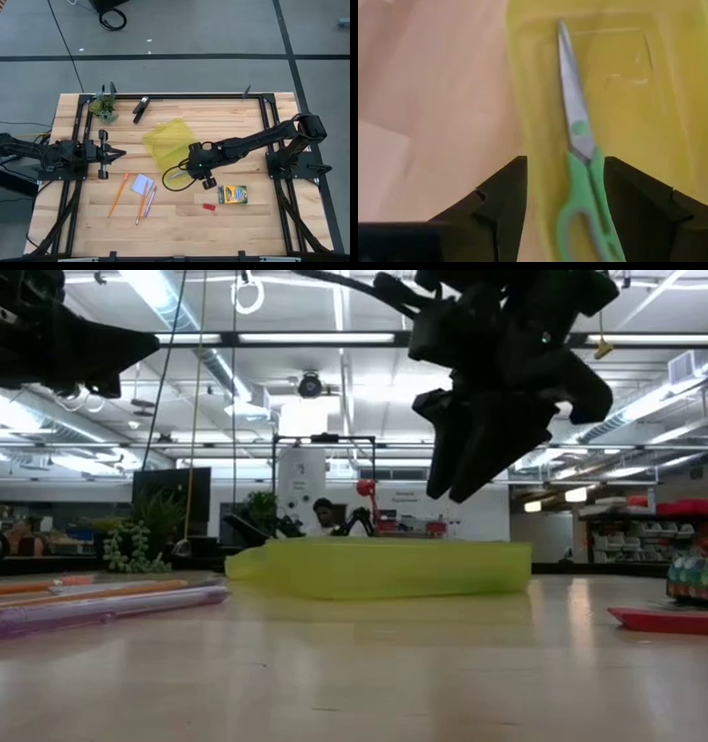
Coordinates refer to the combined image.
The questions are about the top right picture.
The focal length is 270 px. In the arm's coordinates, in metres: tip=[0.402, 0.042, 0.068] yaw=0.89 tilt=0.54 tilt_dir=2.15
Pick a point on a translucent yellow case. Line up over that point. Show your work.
Translucent yellow case: pixel (668, 95)
Spot straight below the gripper: (540, 164)
Error right in the image ≈ 0.099 m
Error up in the image ≈ 0.052 m
Image right, in the arm's axes = (cos(yaw), sin(yaw)) = (cos(0.89), sin(0.89)) = (0.629, 0.777)
Image up, in the arm's axes = (-sin(yaw), cos(yaw)) = (-0.777, 0.629)
Move = error right * image right + error up * image up = 0.099 * (0.629, 0.777) + 0.052 * (-0.777, 0.629) = (0.022, 0.110) m
Target = tip + move = (0.402, 0.042) + (0.022, 0.110) = (0.424, 0.152) m
Length of the move = sqrt(0.022^2 + 0.110^2) = 0.112 m
Lined up before the move (within 0.02 m)? 0.112 >= 0.02, so no
